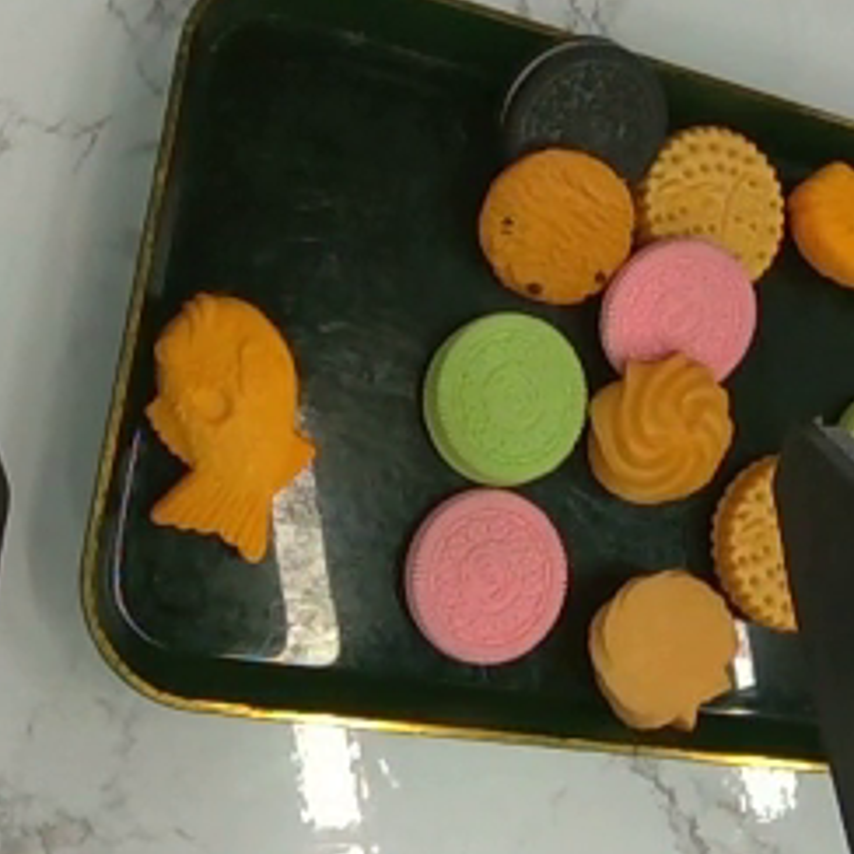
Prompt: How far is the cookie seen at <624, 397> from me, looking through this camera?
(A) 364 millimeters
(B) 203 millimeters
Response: (A)

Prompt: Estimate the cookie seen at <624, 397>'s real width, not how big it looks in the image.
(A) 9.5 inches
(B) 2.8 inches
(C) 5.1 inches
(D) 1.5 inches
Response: (D)

